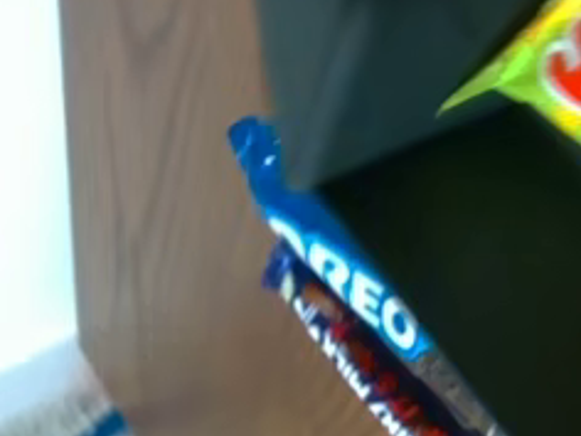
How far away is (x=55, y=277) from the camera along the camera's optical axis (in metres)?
0.782

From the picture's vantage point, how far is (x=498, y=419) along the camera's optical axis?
17.0 cm

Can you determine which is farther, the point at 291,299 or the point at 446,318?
the point at 291,299

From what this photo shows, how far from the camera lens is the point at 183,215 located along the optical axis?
0.492 m

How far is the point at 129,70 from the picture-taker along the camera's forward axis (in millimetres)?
473

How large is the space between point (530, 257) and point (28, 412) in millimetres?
785

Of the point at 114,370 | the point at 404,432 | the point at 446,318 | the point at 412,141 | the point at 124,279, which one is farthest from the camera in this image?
the point at 114,370

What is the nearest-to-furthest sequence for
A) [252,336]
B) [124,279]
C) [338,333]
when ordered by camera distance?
[338,333], [252,336], [124,279]

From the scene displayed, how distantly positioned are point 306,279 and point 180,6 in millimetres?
147

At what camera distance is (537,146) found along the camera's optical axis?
212 mm

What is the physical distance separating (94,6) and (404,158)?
331 mm

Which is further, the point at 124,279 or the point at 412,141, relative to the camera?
the point at 124,279

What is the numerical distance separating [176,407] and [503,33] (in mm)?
553

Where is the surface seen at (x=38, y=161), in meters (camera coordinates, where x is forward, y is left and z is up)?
(0.647, 0.194, 0.043)

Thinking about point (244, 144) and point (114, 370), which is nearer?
point (244, 144)

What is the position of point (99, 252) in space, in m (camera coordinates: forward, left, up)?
(0.683, 0.156, -0.029)

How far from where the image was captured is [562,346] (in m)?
0.182

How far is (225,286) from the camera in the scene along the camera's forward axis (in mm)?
482

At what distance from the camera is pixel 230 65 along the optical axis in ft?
1.221

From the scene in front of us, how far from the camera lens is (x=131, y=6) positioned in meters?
0.438

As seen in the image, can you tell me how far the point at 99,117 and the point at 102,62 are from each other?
52 millimetres

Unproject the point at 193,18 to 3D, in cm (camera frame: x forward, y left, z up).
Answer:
(38.5, 4.4, 9.3)

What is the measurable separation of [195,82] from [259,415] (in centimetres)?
22.5
